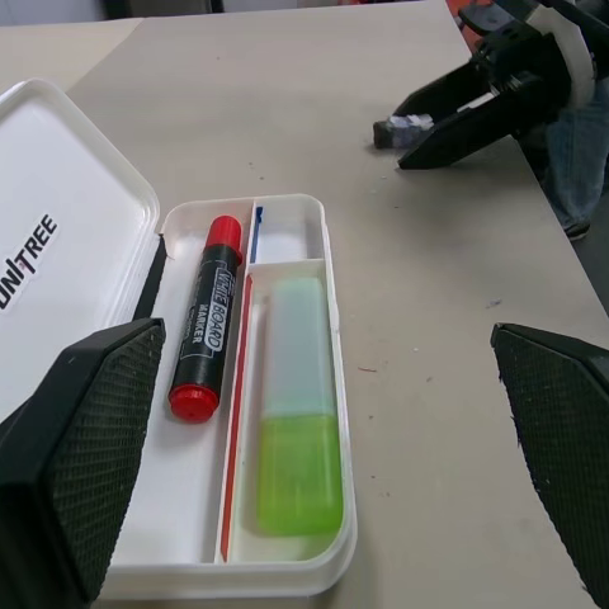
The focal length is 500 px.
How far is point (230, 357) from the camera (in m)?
0.20
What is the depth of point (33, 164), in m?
0.20
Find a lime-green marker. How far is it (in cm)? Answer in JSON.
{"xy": [298, 466], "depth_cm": 15.5}
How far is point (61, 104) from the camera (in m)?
0.22
